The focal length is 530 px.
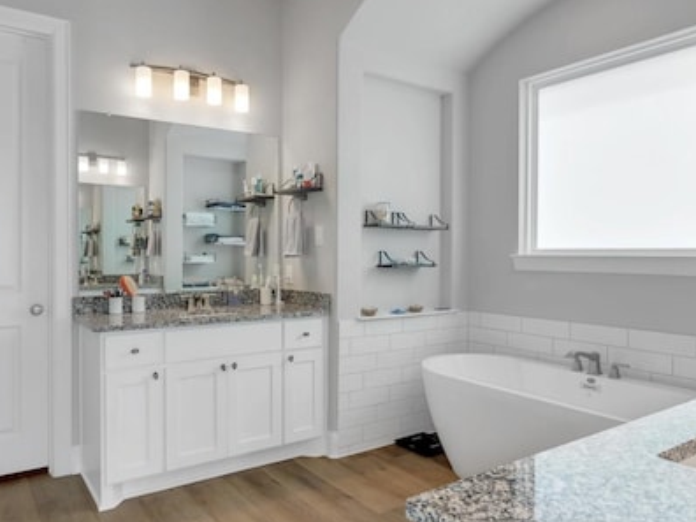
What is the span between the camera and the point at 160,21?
311 centimetres

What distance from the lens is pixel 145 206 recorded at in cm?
301

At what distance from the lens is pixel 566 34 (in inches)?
128

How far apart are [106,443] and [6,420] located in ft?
2.37

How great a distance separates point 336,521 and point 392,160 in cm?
219

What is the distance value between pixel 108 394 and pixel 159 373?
25 centimetres

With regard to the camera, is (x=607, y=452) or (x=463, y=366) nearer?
(x=607, y=452)

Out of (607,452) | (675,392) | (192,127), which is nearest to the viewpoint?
(607,452)

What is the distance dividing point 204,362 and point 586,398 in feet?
6.70

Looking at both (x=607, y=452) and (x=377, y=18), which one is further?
(x=377, y=18)

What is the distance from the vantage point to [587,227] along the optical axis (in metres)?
3.29

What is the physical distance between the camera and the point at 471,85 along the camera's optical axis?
3.79 meters

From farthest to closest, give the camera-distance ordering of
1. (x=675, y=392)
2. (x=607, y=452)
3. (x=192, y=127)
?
(x=192, y=127), (x=675, y=392), (x=607, y=452)

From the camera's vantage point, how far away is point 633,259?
9.80 ft

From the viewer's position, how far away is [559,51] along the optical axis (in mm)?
3278

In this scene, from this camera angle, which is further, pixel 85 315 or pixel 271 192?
pixel 271 192

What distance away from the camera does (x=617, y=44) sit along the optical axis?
3.04 m

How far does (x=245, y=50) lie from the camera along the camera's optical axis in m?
3.46

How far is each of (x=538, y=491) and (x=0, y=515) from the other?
8.28 ft

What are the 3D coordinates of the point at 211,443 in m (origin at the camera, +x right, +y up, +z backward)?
(-0.72, -0.96, -2.73)

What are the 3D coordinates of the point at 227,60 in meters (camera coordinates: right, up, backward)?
(-0.79, 1.31, -3.39)

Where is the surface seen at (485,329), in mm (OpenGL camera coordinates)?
(919, -465, -3731)

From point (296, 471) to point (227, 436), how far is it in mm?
461
